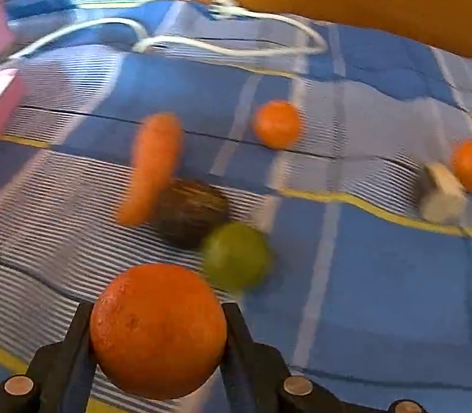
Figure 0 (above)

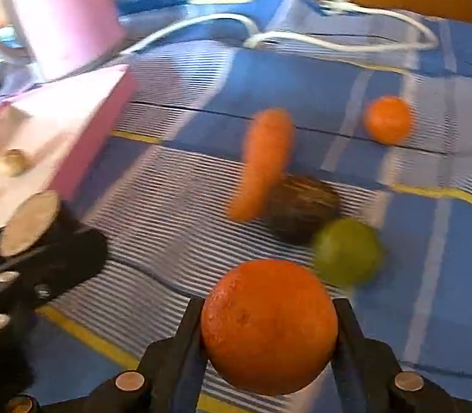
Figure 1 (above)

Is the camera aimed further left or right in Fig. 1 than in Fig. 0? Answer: left
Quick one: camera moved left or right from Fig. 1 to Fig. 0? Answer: right
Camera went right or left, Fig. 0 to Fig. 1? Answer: left
